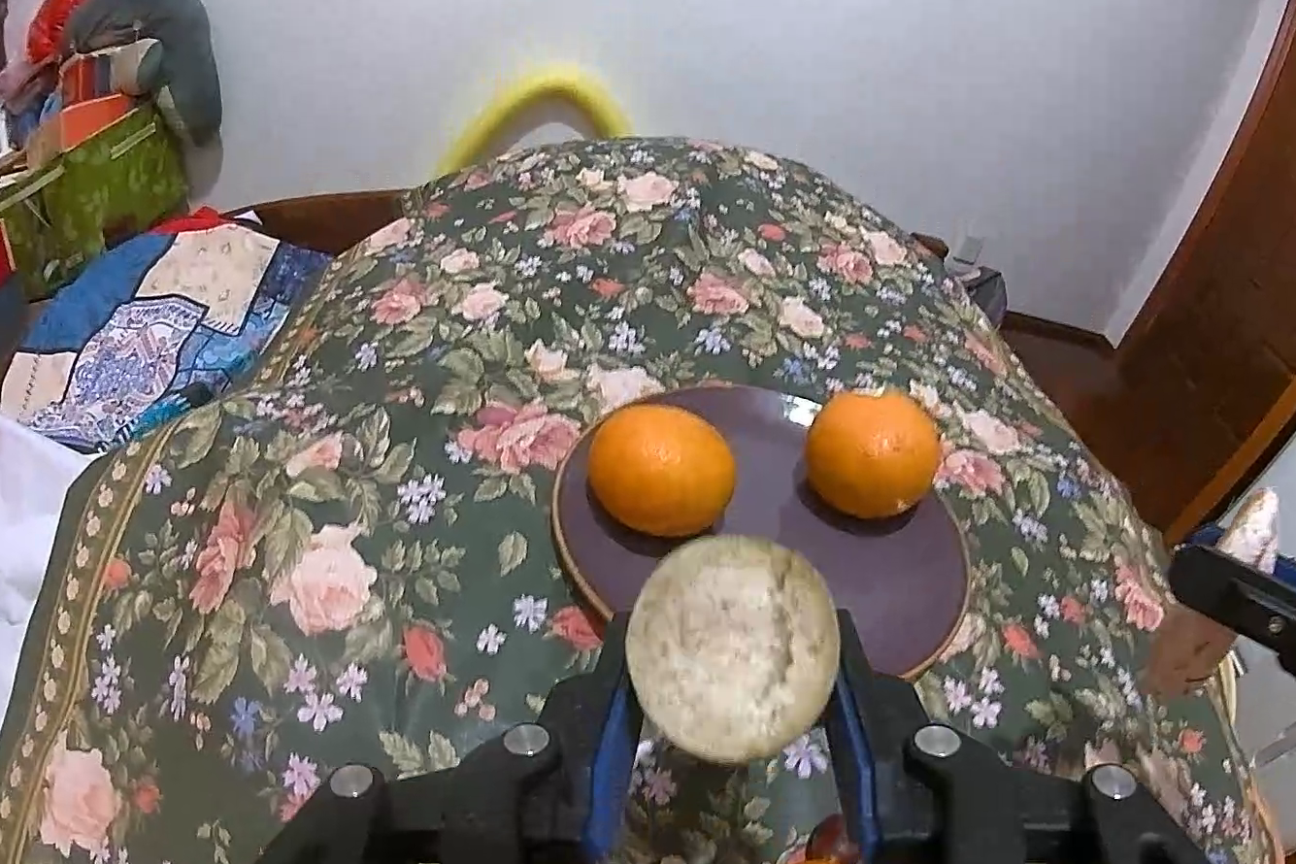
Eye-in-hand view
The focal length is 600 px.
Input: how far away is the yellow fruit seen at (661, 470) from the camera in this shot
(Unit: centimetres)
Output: Approximately 23.5 cm.
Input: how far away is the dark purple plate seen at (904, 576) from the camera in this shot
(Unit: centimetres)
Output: Approximately 27.3 cm.
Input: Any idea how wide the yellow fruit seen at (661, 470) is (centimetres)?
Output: Approximately 6.2 cm.
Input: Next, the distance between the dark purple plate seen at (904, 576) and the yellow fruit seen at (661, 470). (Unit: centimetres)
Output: Approximately 12.6 cm.
